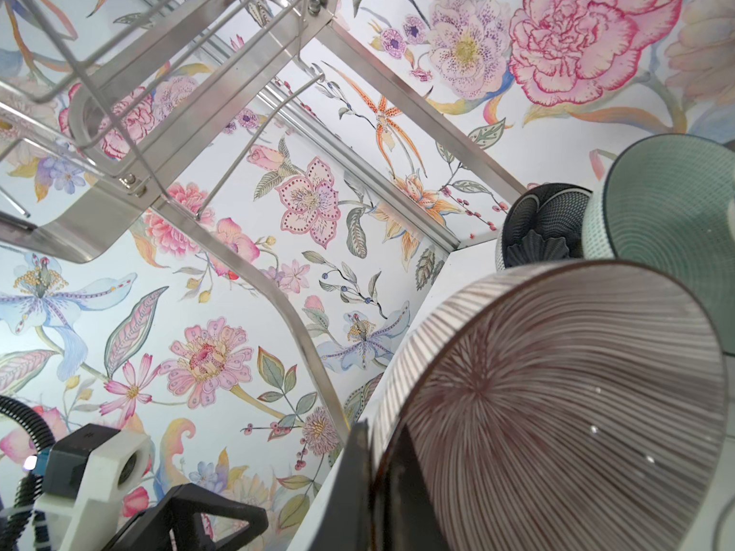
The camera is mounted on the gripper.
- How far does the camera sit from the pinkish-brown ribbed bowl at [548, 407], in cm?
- I'd estimate 12.7 cm.
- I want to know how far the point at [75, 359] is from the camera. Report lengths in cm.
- I'd estimate 55.9 cm.
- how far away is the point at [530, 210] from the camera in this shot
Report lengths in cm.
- I'd estimate 25.4 cm.
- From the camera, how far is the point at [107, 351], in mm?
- Approximately 571 mm.
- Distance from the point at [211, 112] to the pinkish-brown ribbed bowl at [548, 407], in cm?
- Roughly 24.6 cm.
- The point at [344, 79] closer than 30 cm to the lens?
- No
